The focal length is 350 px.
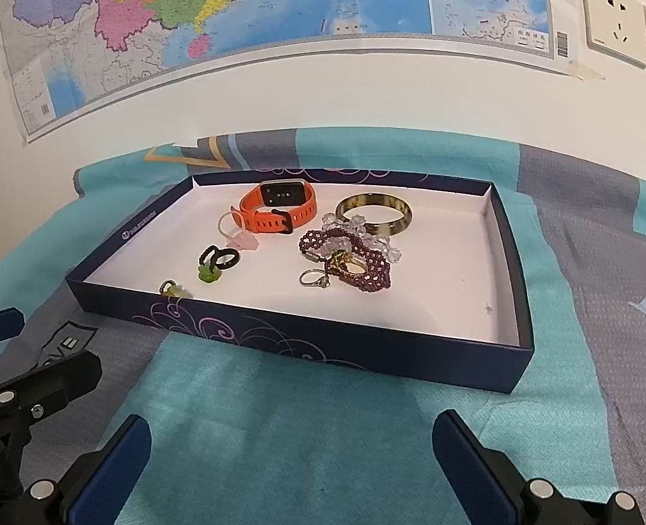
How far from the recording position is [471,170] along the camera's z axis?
351 millimetres

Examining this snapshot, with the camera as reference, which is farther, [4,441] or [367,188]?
[367,188]

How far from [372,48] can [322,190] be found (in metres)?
0.18

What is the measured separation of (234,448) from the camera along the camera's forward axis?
0.437 feet

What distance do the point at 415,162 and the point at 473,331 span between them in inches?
9.52

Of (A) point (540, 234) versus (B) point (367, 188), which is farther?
(B) point (367, 188)

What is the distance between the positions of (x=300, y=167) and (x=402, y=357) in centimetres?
31.3

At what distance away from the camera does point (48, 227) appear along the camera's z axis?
40.7cm

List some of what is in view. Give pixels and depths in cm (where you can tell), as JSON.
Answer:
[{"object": "silver ring", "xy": [315, 278]}, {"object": "green stone", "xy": [209, 274], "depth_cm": 23.0}, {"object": "orange smart band", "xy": [282, 206]}, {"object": "dark blue box tray", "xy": [345, 348], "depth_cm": 15.7}, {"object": "gold bangle", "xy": [376, 215]}, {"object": "small green charm", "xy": [173, 289]}]

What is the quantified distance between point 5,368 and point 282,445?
9.26 inches

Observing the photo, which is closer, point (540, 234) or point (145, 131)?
point (540, 234)

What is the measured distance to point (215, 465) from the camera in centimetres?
12.6

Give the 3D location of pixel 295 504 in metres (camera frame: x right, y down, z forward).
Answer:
(-0.009, 0.093, 0.111)

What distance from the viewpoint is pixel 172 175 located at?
467mm

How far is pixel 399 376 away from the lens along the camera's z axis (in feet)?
0.52

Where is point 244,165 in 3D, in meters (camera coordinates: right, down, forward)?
(-0.099, -0.129, 0.435)

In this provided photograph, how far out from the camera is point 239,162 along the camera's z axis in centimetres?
43.3

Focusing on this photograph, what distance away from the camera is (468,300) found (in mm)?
198
